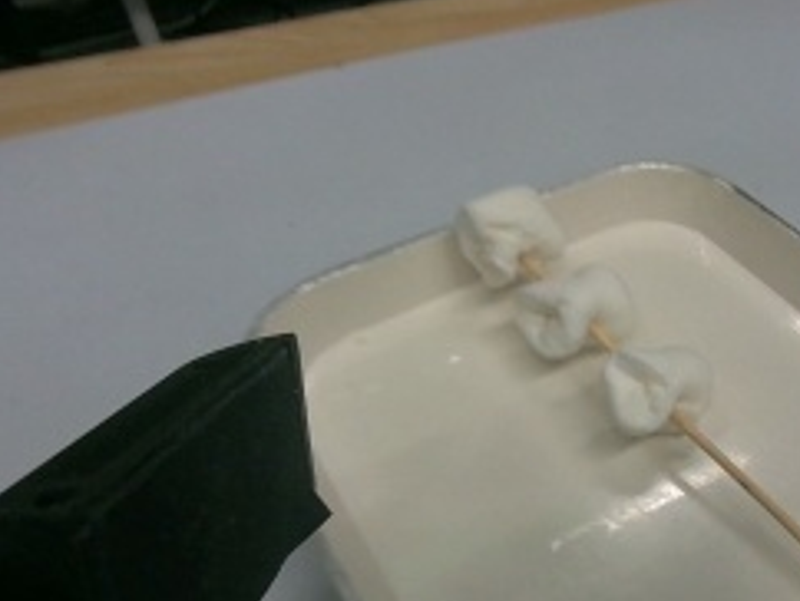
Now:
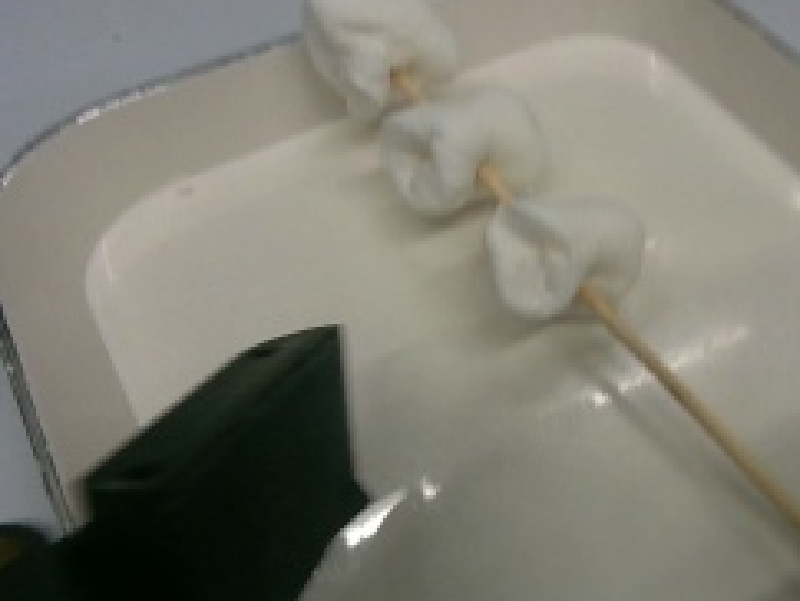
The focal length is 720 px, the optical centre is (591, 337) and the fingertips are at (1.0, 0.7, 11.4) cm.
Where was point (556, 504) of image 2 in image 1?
[656, 567]
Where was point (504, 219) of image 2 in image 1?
[616, 362]
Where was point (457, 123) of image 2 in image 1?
[579, 294]
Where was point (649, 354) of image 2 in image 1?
[722, 457]
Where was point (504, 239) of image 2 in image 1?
[618, 376]
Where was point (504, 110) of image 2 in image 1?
[607, 283]
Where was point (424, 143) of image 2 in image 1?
[553, 308]
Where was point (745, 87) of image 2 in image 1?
[772, 262]
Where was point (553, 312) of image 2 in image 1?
[655, 428]
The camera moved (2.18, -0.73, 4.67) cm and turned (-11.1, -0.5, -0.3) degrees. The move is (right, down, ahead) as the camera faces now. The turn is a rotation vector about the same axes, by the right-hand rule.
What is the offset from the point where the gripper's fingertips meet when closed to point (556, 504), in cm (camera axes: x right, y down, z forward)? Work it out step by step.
In image 1: (656, 567)
Lens distortion: small
With the camera's turn undone = (656, 567) rotated by (11.1, 0.5, 0.3) degrees = (659, 421)
Disparity in x = 659 - 556 = 103 px
Pixels from centre = 659 - 591 = 68 px
Depth = (focal length * move right - pixels from centre * move ahead) / disparity = (720 * 2.18 - 68 * 4.67) / 103 = (1569.6 - 317.56) / 103 = 1252.04 / 103 = 12.2 cm
Right of the camera = (x - centre x) * depth / focal length = (556 - 591) * 12.2 / 720 = -0.6 cm
Down from the camera = (y - centre y) * depth / focal length = (504 - 337) * 12.2 / 720 = 2.8 cm
Offset = (right, down, depth) - fingertips = (-0.6, 2.8, 12.2) - (1.0, 0.7, 11.4) = (-1.6, 2.1, 0.8) cm
Would the fingertips close on that exact spot? no
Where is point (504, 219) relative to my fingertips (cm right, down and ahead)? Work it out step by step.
In image 1: (616, 362)
Lens distortion: small
With the camera's turn undone = (616, 362) rotated by (11.1, 0.5, 0.3) degrees = (623, 222)
Disparity in x = 623 - 504 = 119 px
Pixels from centre = 623 - 591 = 32 px
Depth = (focal length * move right - pixels from centre * move ahead) / disparity = (720 * 2.18 - 32 * 4.67) / 119 = (1569.6 - 149.44) / 119 = 1420.16 / 119 = 11.9 cm
Right of the camera = (x - centre x) * depth / focal length = (504 - 591) * 11.9 / 720 = -1.4 cm
Down from the camera = (y - centre y) * depth / focal length = (219 - 337) * 11.9 / 720 = -2.0 cm
Offset = (right, down, depth) - fingertips = (-1.4, -2.0, 11.9) - (1.0, 0.7, 11.4) = (-2.4, -2.7, 0.5) cm
Would the fingertips close on that exact spot? no
